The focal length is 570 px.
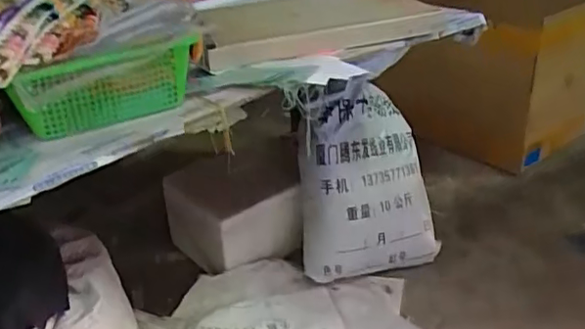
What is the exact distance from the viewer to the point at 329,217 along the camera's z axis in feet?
4.587

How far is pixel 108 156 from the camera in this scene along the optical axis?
0.790 metres

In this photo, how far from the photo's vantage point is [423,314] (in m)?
1.457

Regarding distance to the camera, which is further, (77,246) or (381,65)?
(381,65)

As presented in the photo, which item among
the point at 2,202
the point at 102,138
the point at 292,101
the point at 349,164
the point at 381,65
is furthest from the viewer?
the point at 349,164

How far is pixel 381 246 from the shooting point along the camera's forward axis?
56.04 inches

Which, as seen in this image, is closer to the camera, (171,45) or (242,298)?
(171,45)

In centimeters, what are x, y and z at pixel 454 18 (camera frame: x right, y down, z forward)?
(33.5, -30.3, 118.2)

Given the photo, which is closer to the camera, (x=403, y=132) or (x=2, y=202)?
(x=2, y=202)

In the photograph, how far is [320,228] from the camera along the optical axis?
142.3 cm

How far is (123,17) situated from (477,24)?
2.492 feet

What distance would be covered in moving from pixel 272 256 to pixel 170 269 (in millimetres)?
271

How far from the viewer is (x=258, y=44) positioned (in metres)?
1.076

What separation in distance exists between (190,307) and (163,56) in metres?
0.748

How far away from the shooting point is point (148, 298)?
141.4 cm

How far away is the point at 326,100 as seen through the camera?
53.76 inches

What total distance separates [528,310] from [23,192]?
115.7 cm

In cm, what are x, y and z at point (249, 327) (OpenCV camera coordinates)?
(-9.7, 37.2, 130.6)

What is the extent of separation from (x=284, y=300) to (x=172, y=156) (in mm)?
561

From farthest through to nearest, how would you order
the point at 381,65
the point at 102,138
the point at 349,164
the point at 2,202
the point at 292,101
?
the point at 349,164, the point at 381,65, the point at 292,101, the point at 102,138, the point at 2,202

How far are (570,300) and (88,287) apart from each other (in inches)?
43.50

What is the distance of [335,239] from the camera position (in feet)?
4.630

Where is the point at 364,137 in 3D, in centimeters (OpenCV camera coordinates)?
(17.8, -6.7, 141.6)
